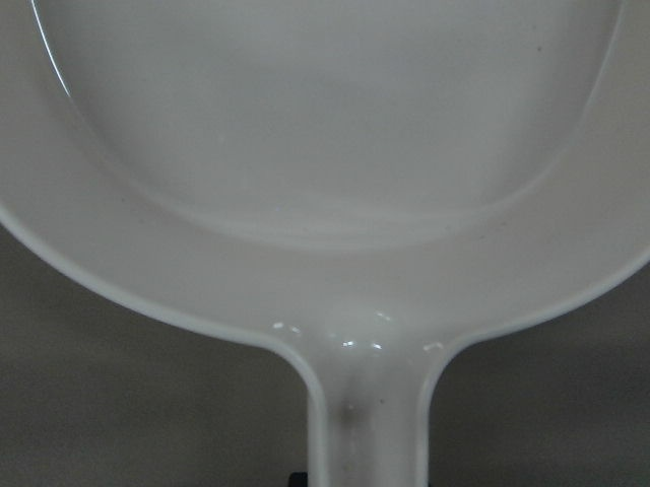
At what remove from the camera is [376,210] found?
0.516 ft

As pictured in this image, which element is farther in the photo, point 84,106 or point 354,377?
point 84,106

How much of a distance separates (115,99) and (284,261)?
0.236 ft

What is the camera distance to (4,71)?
129mm

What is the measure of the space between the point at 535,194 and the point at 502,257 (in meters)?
0.03

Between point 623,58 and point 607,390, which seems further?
point 607,390

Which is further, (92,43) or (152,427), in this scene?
(152,427)

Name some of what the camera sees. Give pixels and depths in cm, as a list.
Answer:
- beige dustpan (325, 131): 15.0 cm

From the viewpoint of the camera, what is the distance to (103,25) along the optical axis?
0.14m

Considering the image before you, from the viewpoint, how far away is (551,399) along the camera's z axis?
0.660 ft

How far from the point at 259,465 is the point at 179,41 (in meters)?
0.15

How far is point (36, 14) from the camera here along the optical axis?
138 millimetres

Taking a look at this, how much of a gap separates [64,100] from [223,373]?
10.7 centimetres

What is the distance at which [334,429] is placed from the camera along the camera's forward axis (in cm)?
14.3

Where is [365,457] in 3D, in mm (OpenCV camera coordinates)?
(12, 62, 140)

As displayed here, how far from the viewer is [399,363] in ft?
0.43

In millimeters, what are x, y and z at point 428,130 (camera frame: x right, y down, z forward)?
(34, -38, 155)

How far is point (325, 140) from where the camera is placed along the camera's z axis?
15.1 cm
